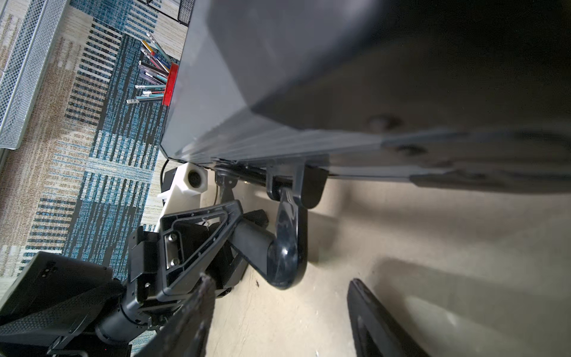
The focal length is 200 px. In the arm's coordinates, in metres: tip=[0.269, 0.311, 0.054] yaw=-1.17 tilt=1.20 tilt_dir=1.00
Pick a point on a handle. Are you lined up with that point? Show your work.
Handle: at (286, 247)
Spot straight below the gripper: (342, 288)
Offset right in the image ≈ -0.008 m
Offset up in the image ≈ 0.021 m
Image right, in the arm's axes = (cos(yaw), sin(yaw)) = (cos(-1.17), sin(-1.17)) = (0.390, -0.921)
Image up, in the arm's axes = (-sin(yaw), cos(yaw)) = (0.921, 0.390)
Move = offset right × image right + offset up × image up = -0.008 × (0.390, -0.921) + 0.021 × (0.921, 0.390) = (0.016, 0.016) m
New position = tip + move = (0.269, 0.311) + (0.016, 0.016) = (0.285, 0.327) m
Length of the move = √(0.016² + 0.016²) = 0.023 m
Lined up (within 0.02 m)? 0.023 ≥ 0.02, so no
